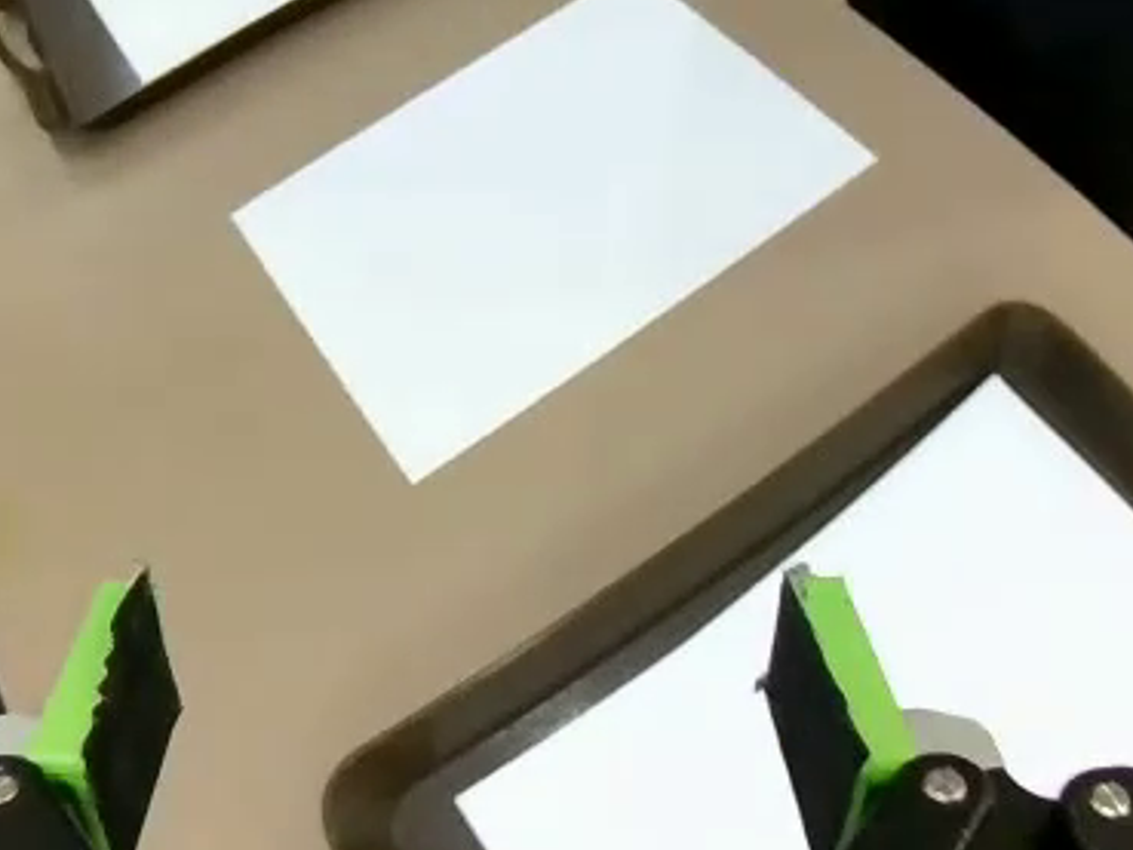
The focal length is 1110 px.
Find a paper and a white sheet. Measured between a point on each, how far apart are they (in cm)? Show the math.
Paper: at (545, 200), depth ≈ 58.9 cm
White sheet: at (1023, 609), depth ≈ 41.2 cm
Difference in the image plane ≈ 26.4 cm
Depth difference = 58.9 − 41.2 = 17.7 cm
Total distance = √(difference in the image plane² + depth difference²) = √(26.4² + 17.7²) = 31.8 cm
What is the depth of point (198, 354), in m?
0.580
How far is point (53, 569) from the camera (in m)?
0.525
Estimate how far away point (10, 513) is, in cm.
54.7
